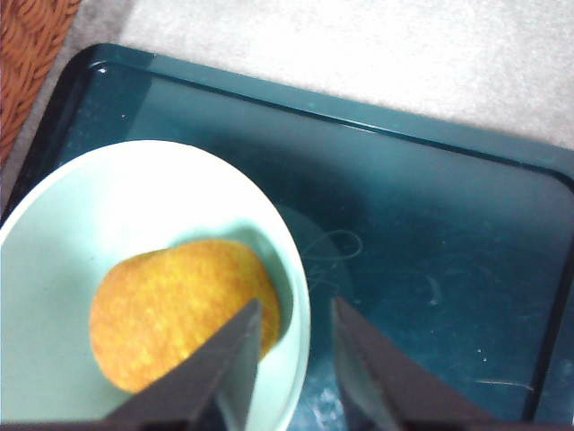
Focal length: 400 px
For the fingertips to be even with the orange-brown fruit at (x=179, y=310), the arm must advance 0.01 m.
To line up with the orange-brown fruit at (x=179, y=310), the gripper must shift left.
